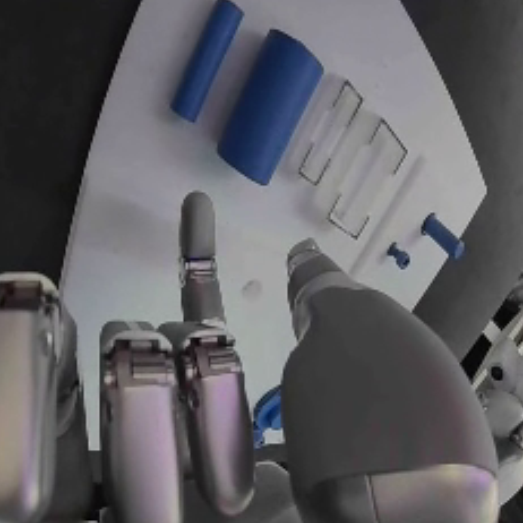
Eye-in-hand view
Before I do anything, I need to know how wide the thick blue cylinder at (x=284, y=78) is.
It's about 3.0 centimeters across.

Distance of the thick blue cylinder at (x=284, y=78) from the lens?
Looks like 13.2 centimeters.

